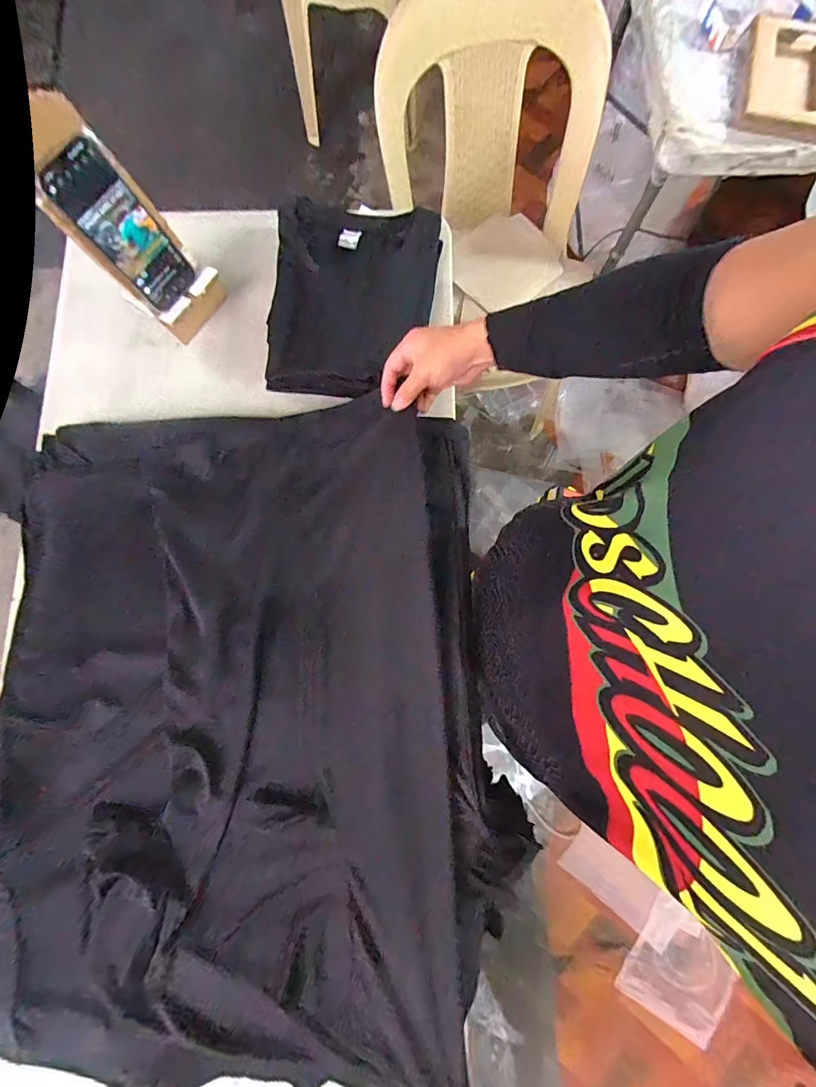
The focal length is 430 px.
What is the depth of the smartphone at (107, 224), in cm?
52.3
